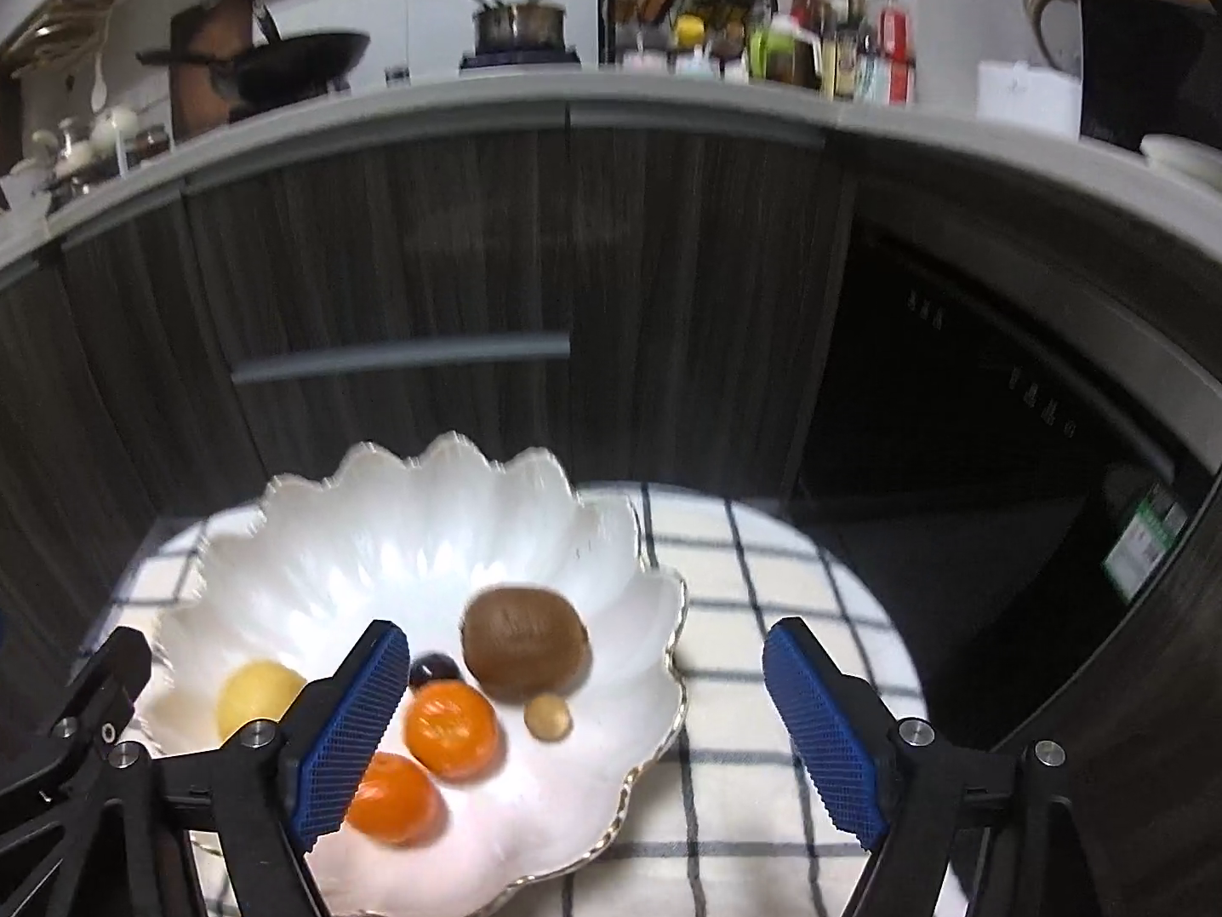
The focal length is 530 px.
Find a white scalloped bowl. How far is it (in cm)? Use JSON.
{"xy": [395, 538], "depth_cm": 33.3}
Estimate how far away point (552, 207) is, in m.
0.634
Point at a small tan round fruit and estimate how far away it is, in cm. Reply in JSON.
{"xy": [545, 714], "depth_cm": 24.3}
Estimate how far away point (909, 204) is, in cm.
47.2
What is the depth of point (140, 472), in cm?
84.9
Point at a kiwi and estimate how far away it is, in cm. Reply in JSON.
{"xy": [522, 633], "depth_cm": 24.3}
